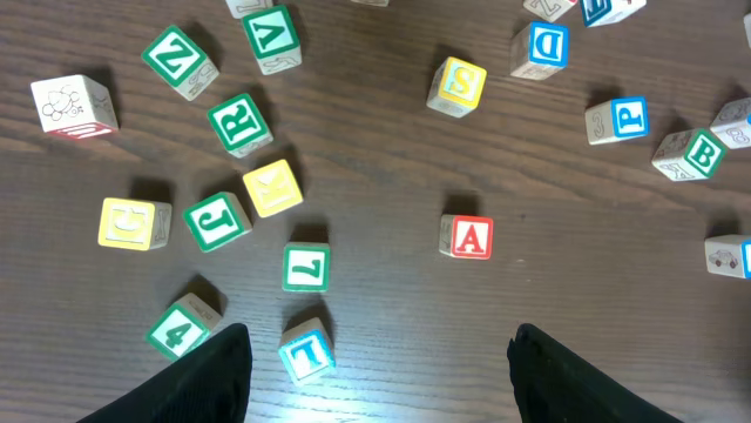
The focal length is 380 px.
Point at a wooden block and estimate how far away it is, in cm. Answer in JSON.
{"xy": [306, 348], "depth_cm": 25.1}
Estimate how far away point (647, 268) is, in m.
0.323
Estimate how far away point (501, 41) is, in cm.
30.1
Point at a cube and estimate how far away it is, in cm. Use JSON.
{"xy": [215, 217], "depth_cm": 24.2}
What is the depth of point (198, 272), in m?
0.269
